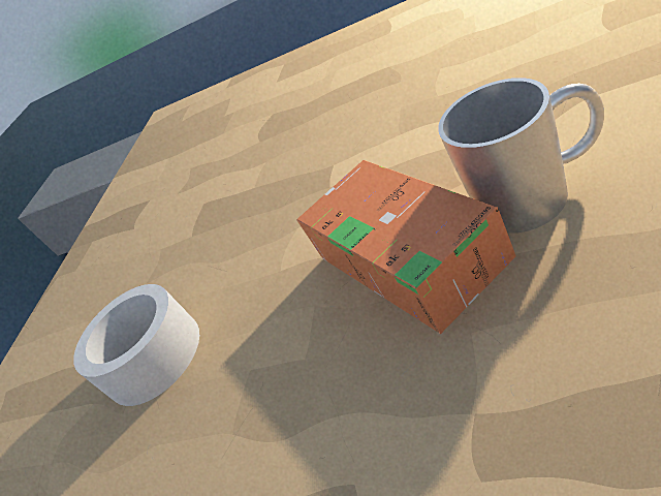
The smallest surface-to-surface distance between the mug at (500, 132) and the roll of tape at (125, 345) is 10.7in.
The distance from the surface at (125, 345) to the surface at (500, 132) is 15.7in.
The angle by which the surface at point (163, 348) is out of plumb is 0°.
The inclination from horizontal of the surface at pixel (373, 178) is 0°.
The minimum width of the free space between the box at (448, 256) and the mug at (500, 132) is 0.4in.
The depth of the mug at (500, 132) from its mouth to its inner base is 3.5in.
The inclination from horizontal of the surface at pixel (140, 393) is 90°.
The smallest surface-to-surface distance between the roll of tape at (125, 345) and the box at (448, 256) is 5.3in.
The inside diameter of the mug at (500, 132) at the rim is 2.8in.
